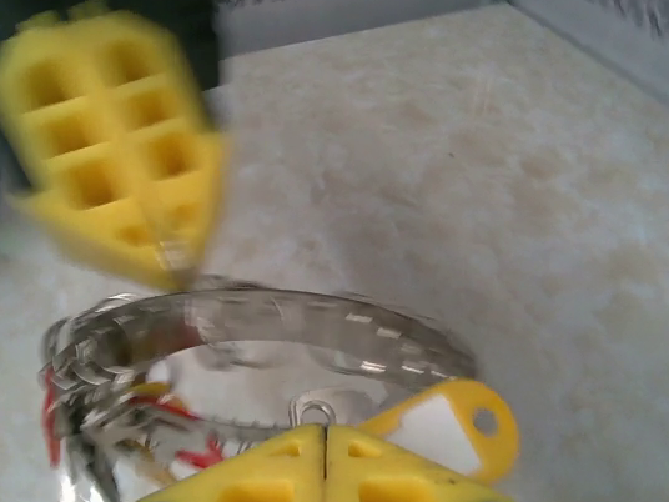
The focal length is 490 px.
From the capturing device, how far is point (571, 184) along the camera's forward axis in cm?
46.2

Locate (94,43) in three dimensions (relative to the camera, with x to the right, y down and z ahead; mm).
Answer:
(-56, -48, 114)

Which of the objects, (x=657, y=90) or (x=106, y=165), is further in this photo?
(x=657, y=90)

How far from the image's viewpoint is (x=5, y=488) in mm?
289

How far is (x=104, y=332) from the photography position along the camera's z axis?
0.419ft

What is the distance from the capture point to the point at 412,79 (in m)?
0.604

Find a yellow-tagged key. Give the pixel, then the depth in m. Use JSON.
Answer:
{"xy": [457, 423], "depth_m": 0.097}

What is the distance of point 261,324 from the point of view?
0.133m

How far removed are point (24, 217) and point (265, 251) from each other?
239 mm

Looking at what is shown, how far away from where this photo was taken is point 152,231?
0.115m

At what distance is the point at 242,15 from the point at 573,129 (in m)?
0.459

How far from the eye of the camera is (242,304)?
132mm

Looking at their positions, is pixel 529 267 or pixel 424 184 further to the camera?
pixel 424 184

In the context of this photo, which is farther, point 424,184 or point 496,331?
point 424,184

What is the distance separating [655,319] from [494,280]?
11.6 cm

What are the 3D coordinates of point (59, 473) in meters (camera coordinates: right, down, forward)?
(-0.170, 0.138, 0.294)

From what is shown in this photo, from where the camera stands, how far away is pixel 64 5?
113 mm

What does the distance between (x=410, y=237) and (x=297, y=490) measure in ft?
1.194
